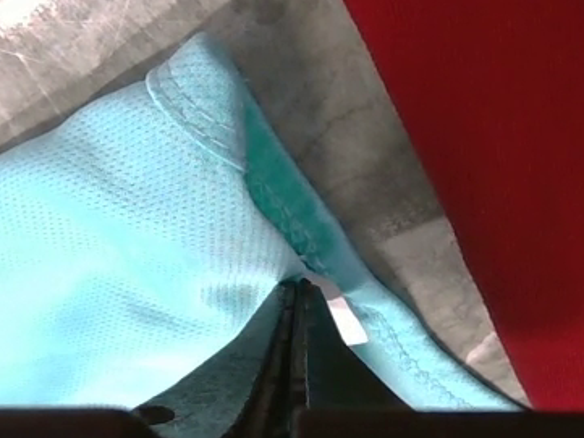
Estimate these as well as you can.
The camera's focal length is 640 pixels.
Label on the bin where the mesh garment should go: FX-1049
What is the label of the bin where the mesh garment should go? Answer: The bin for the mesh garment is labelled FX-1049.
If I'm looking through this camera, how far away is the point at (21, 233)? Measure in centimetres. Answer: 15.4
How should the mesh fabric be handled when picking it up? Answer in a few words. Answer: Pinch a fold and lift gently
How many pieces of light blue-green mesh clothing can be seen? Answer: There is one piece of light blue-green mesh clothing.
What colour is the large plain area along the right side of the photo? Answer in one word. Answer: Red
